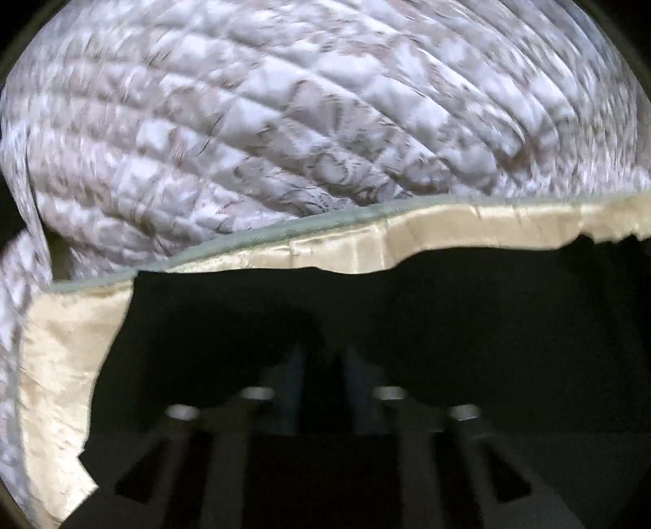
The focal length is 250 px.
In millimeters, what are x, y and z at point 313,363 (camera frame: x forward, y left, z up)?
(107, 4, -37)

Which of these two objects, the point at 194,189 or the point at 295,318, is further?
the point at 194,189

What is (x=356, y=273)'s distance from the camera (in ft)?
0.42

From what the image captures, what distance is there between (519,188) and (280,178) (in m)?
0.20

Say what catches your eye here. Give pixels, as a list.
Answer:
- beige satin sheet (61,366)

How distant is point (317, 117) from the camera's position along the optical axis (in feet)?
0.43

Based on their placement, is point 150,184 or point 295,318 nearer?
point 295,318

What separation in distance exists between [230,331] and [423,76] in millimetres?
196

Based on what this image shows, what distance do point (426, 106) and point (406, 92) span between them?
0.02 meters

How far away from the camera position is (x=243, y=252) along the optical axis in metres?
0.15

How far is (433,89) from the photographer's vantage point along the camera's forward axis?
11.8cm

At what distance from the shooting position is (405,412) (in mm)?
65

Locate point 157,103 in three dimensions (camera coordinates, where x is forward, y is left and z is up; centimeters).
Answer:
(11.4, 11.6, 12.4)

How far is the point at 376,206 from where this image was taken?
15.0 cm

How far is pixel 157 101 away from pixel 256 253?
13.8 centimetres

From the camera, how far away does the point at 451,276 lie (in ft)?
0.36

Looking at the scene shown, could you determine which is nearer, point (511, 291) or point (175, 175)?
point (511, 291)

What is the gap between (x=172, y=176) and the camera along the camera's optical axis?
14.8cm
